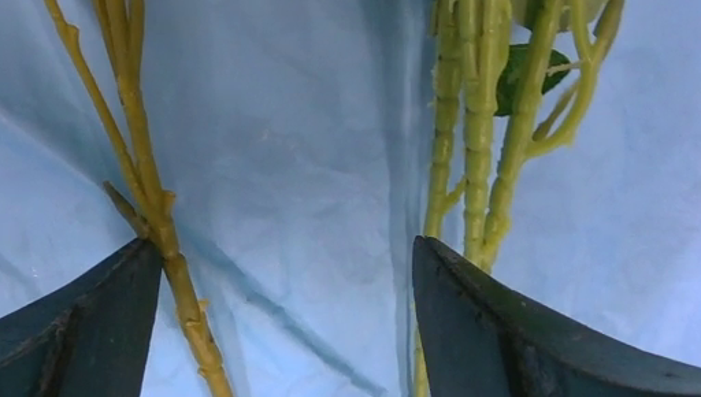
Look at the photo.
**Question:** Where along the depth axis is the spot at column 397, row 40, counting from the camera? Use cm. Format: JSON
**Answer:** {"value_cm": 15.9}

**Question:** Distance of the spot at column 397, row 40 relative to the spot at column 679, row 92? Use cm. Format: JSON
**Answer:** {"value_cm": 10.4}

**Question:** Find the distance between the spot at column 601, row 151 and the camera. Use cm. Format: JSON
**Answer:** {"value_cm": 20.0}

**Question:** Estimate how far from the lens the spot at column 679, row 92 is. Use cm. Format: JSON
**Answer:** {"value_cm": 20.2}

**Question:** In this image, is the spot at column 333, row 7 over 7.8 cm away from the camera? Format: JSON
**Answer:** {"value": true}

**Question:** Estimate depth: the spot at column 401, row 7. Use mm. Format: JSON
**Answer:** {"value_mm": 155}

